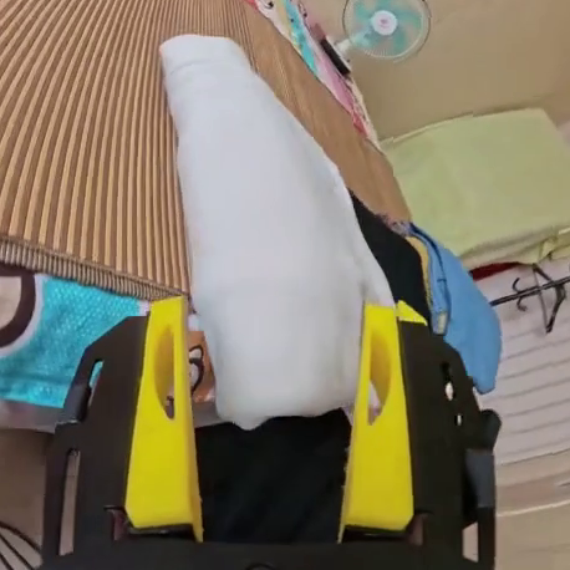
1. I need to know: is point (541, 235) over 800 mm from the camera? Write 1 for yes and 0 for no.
1
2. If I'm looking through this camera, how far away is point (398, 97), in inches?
Looking through the camera, point (398, 97) is about 69.7 in away.
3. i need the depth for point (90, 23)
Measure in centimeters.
The camera sees point (90, 23) at a depth of 22.0 cm.
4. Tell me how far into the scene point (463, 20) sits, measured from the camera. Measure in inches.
Along the camera's viewing axis, point (463, 20) is 51.3 in out.
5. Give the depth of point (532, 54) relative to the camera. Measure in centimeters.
Measured from the camera, point (532, 54) is 143.6 cm away.
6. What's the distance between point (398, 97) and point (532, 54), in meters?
Straight-line distance, point (398, 97) to point (532, 54): 0.849 m.
